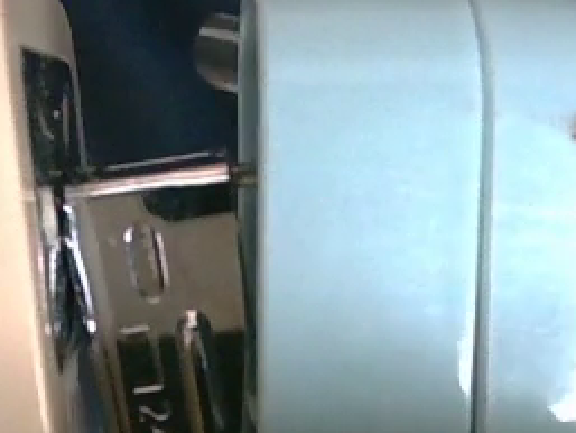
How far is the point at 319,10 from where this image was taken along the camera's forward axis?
0.061 metres

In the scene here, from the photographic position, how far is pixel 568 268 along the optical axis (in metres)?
0.060

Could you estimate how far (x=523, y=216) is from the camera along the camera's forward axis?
60 mm

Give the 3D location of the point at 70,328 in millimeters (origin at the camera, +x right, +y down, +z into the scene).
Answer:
(-17, 9, 66)

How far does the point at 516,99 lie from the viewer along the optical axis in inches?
2.37

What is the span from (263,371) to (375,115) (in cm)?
1.9

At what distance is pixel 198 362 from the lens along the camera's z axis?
0.067 metres

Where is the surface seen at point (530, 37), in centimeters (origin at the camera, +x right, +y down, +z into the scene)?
(1.7, -1.2, 6.1)

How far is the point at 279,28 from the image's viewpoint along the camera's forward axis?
0.196ft

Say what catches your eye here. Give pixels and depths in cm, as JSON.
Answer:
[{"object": "stapler", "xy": [359, 398], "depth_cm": 5.9}]

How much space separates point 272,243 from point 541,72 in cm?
2.2

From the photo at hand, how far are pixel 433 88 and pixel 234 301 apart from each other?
22 mm

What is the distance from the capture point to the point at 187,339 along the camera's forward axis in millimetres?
67

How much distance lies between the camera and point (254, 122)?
0.198 feet
